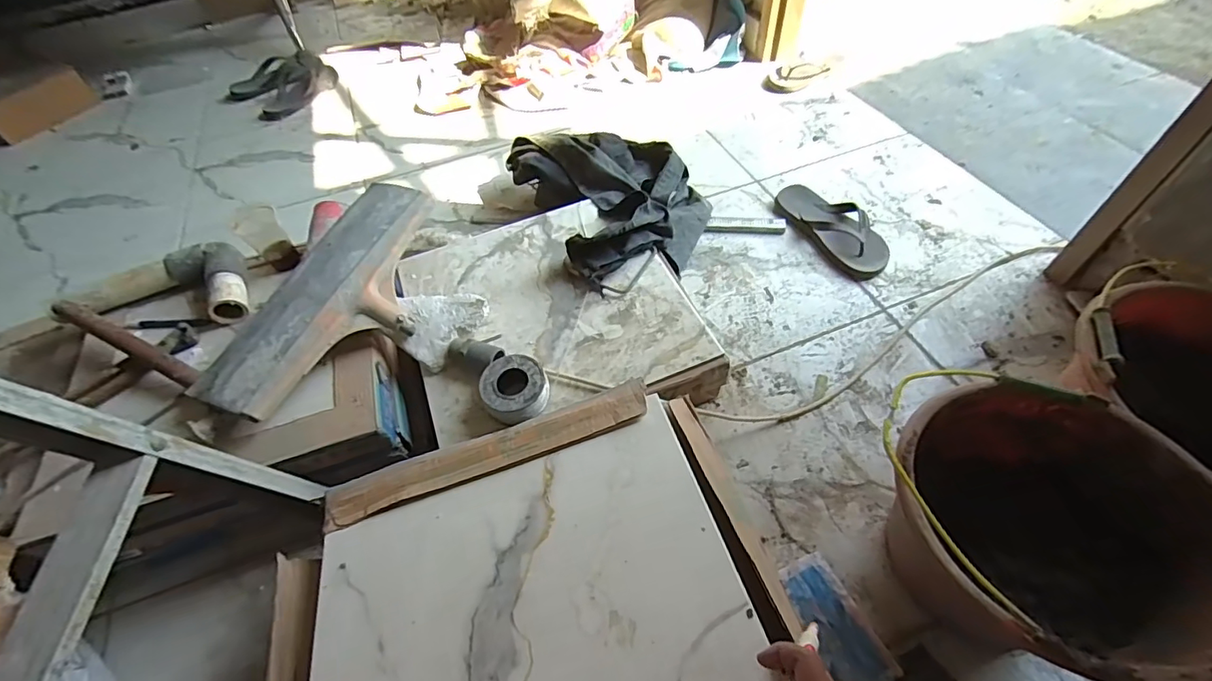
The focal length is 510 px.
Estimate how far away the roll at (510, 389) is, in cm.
66.4
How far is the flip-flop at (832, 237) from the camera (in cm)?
98.4
